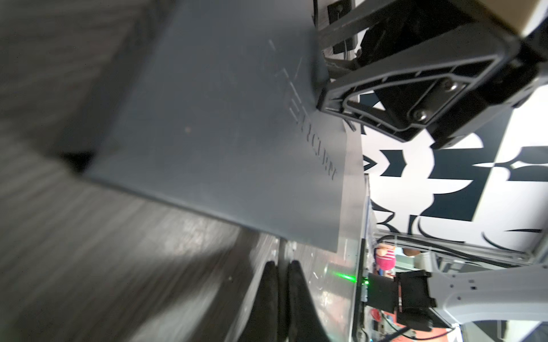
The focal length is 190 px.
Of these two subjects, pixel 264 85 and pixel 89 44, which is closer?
pixel 89 44

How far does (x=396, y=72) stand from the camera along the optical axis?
0.10 m

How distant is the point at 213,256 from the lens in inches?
2.92

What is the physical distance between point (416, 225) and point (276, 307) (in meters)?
0.79

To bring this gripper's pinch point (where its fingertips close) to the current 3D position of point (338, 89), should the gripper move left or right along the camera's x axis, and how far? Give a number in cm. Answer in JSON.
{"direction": "right", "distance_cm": 3.2}

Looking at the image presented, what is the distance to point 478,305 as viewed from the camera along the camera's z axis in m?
0.30

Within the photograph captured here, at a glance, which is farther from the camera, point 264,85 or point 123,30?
point 264,85

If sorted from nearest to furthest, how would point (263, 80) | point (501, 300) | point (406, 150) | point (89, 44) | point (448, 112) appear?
point (89, 44)
point (263, 80)
point (448, 112)
point (501, 300)
point (406, 150)

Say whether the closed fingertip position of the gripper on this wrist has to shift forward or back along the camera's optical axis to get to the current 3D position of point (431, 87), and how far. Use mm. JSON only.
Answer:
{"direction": "forward", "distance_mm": 18}

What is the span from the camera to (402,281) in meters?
0.38

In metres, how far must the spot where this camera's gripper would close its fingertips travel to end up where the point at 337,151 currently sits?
0.11

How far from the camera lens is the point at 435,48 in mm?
94

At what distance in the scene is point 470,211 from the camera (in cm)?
57.0

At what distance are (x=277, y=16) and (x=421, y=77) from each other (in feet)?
0.26

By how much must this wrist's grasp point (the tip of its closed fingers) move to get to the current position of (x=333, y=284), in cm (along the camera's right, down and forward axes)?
(6.8, 9.3, 15.0)

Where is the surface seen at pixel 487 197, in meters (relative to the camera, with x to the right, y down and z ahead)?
(0.569, 0.089, 0.528)

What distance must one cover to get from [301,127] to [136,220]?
7.9cm

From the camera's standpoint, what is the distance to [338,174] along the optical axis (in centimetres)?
17.3

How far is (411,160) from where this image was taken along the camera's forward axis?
55.1cm

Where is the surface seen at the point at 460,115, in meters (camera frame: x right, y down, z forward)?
(0.115, -0.028, 0.123)

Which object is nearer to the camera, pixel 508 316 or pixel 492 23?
pixel 492 23

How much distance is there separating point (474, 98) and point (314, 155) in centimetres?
10.0

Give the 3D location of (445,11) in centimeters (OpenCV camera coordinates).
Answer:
(9.2, -7.9, 10.7)

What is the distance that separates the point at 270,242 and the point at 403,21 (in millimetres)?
157

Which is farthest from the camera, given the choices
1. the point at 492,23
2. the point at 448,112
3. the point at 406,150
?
the point at 406,150

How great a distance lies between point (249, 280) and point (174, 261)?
0.05 m

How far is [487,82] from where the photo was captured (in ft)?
0.36
